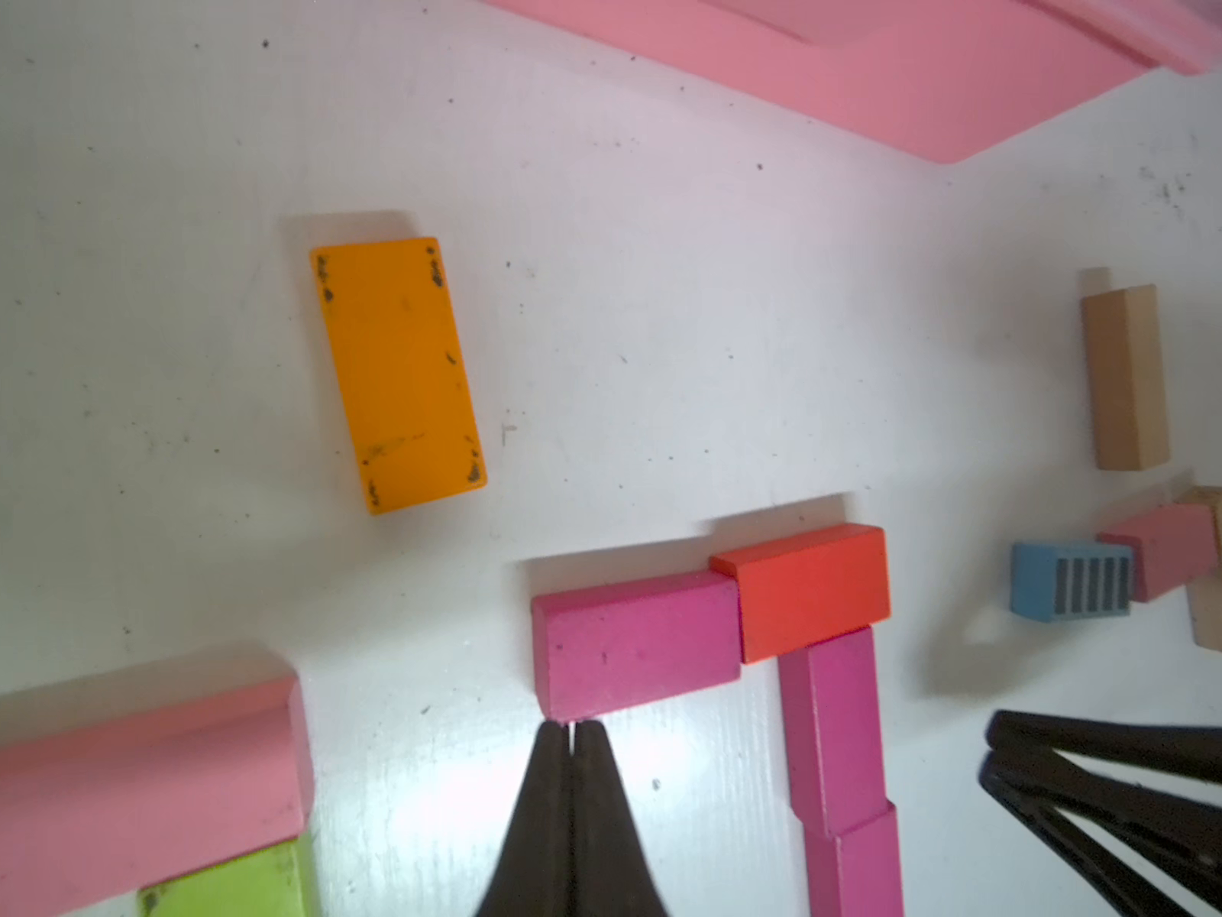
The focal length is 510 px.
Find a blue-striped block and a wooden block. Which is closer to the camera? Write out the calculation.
Blue-striped block: at (1071, 578), depth ≈ 20.4 cm
Wooden block: at (384, 284), depth ≈ 11.6 cm
Depths: 11.6 < 20.4
Closer to the camera: wooden block
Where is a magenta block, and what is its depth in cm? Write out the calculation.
Location: (638, 641)
Edges: (534, 662), (738, 630)
Apparent size = √((738 - 534)² + (662 - 630)²) = 206 px
True size ≈ 6.0 cm
Depth = focal length × true size / apparent size = 510 × 6.0 / 206 = 14.9 cm
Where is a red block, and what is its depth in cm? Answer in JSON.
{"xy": [1168, 536], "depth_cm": 22.8}
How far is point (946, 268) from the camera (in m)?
0.196
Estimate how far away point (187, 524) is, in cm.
11.5
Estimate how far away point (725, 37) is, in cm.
13.6
